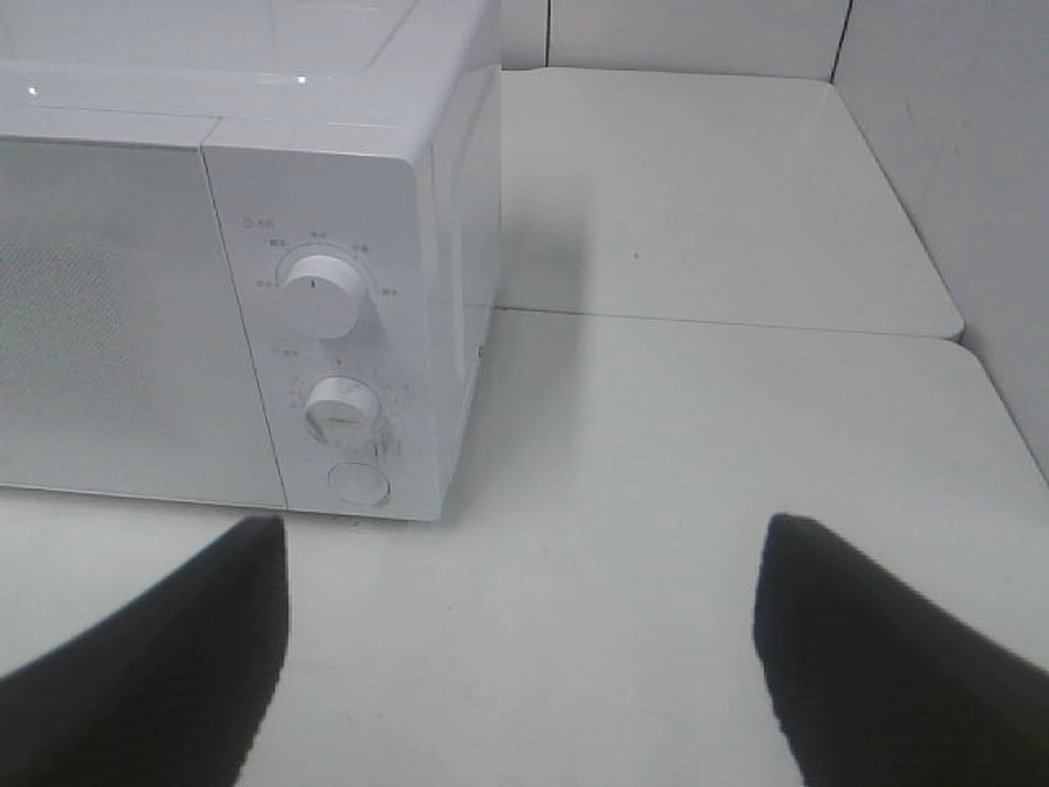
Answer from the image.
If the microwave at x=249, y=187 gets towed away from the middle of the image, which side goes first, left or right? left
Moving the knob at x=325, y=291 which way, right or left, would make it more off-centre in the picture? left
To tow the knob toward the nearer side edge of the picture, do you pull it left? yes
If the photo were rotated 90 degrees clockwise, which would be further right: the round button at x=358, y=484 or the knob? the knob
